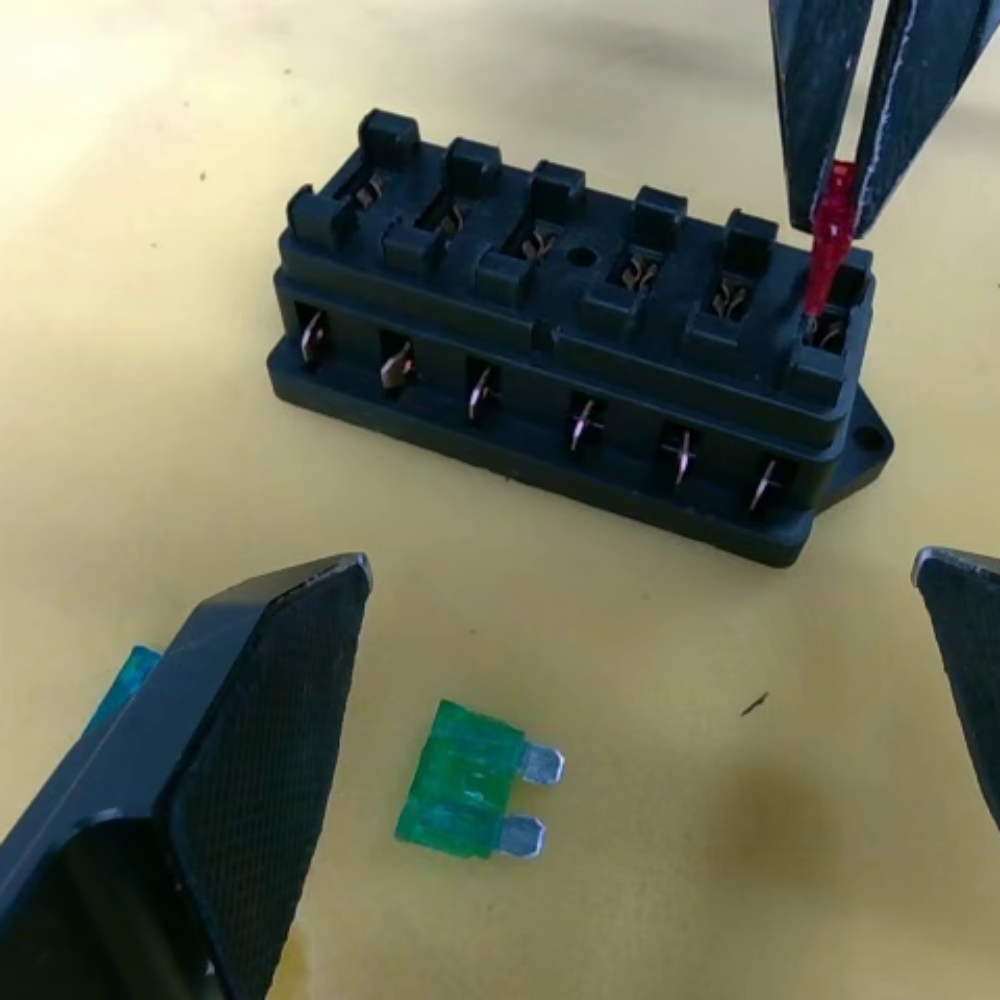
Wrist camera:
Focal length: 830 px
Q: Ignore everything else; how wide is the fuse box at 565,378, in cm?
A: 5.3 cm.
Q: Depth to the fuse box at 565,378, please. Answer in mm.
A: 129 mm.
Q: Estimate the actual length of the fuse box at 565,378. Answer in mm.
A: 106 mm.
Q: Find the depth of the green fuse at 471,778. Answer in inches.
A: 4.2 in.
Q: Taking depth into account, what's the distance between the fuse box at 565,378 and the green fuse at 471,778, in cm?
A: 6.1 cm.
